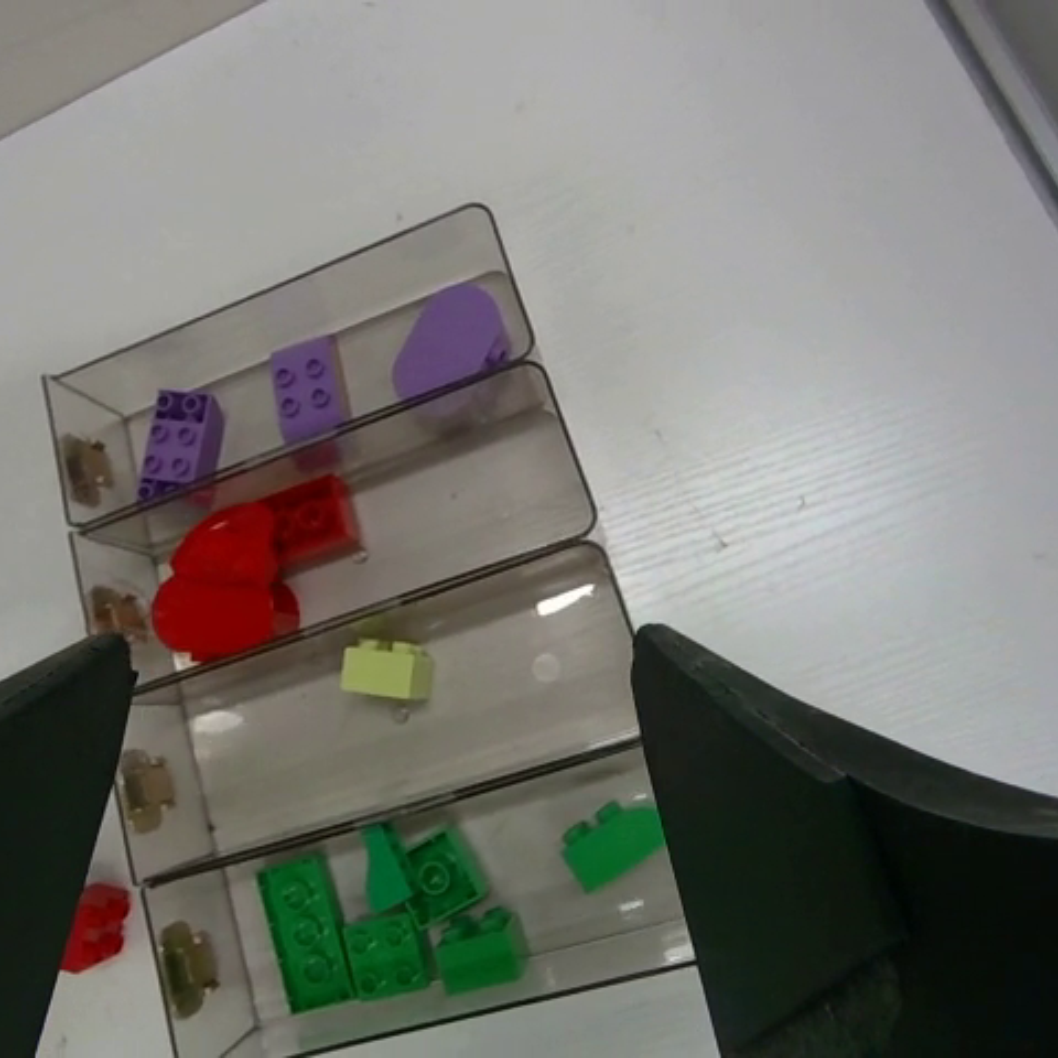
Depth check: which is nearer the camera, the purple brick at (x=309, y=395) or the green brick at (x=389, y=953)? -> the green brick
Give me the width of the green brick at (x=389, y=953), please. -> 1.4 inches
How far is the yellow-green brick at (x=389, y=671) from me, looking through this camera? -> 14.9 inches
